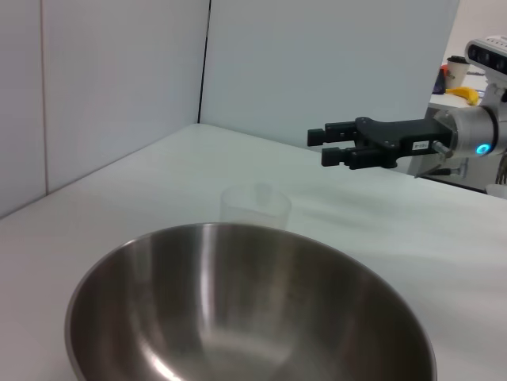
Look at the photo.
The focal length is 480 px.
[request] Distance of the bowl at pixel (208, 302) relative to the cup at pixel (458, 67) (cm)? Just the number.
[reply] 168.7
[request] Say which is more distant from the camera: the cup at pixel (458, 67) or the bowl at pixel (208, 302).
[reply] cup
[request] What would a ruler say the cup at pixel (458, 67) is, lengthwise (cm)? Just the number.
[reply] 11.5
